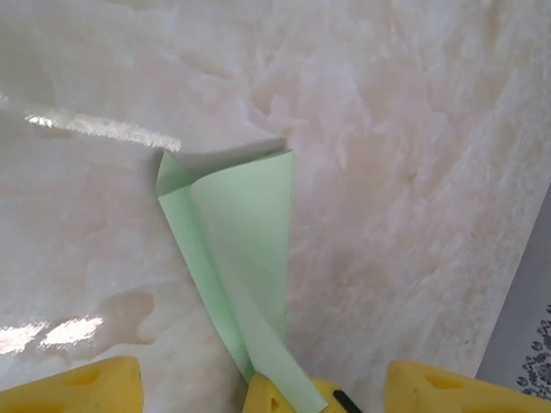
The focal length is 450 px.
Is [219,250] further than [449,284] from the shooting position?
No

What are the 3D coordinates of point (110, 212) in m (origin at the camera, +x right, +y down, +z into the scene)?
(-0.058, 0.002, 0.155)

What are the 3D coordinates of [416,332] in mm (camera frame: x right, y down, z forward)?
(129, 116, 406)

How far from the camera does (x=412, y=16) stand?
24.9 centimetres

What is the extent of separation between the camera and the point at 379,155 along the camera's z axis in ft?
0.879

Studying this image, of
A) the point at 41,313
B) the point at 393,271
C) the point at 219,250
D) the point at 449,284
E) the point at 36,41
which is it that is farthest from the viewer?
the point at 449,284

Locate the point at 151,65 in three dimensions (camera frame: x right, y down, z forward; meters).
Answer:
(-0.042, -0.048, 0.150)

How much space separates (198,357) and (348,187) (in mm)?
123

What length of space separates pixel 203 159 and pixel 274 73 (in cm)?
4.9

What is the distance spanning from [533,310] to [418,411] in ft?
2.241

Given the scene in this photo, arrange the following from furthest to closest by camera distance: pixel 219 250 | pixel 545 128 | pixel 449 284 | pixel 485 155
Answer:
pixel 545 128
pixel 449 284
pixel 485 155
pixel 219 250

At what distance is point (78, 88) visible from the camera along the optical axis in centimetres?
13.5

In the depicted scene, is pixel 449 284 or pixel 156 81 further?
pixel 449 284

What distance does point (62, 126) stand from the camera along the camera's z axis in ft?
0.443

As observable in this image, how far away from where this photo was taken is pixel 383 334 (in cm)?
35.4

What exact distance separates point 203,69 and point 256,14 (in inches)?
1.27

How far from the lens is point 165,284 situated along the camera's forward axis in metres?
0.182

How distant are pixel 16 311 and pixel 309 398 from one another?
0.423 ft

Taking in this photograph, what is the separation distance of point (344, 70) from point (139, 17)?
111mm

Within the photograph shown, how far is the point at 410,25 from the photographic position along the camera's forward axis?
0.821ft

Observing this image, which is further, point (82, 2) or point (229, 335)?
point (229, 335)

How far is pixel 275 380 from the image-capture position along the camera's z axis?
0.672 feet

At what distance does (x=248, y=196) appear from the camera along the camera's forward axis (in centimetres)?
19.9
